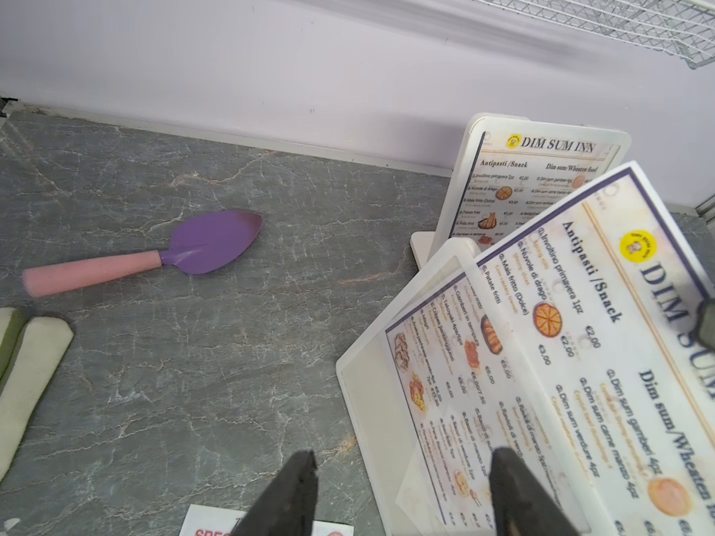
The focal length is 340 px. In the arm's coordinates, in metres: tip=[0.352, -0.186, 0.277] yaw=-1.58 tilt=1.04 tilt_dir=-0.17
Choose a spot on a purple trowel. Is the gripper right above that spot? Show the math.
Purple trowel: at (207, 242)
Where the gripper would land: (323, 492)
Error right in the image ≈ -0.157 m
Error up in the image ≈ 0.233 m
Image right, in the arm's axes = (cos(yaw), sin(yaw)) = (cos(-1.58), sin(-1.58)) = (-0.009, -1.000)
Image up, in the arm's axes = (-sin(yaw), cos(yaw)) = (1.000, -0.009)
Move = error right * image right + error up * image up = -0.157 * (-0.009, -1.000) + 0.233 * (1.000, -0.009) = (0.234, 0.155) m
New position = tip + move = (0.352, -0.186) + (0.234, 0.155) = (0.586, -0.031) m
Distance to move = sqrt(0.234^2 + 0.155^2) = 0.281 m
Lined up (within 0.02 m)? 0.281 >= 0.02, so no
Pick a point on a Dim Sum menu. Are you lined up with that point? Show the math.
Dim Sum menu: at (694, 453)
Where the gripper would land: (323, 492)
Error right in the image ≈ 0.129 m
Error up in the image ≈ 0.007 m
Image right, in the arm's axes = (cos(yaw), sin(yaw)) = (cos(-1.58), sin(-1.58)) = (-0.009, -1.000)
Image up, in the arm's axes = (-sin(yaw), cos(yaw)) = (1.000, -0.009)
Move = error right * image right + error up * image up = 0.129 * (-0.009, -1.000) + 0.007 * (1.000, -0.009) = (0.006, -0.129) m
New position = tip + move = (0.352, -0.186) + (0.006, -0.129) = (0.358, -0.315) m
Distance to move = sqrt(0.006^2 + (-0.129)^2) = 0.129 m
Lined up (within 0.02 m)? 0.129 >= 0.02, so no
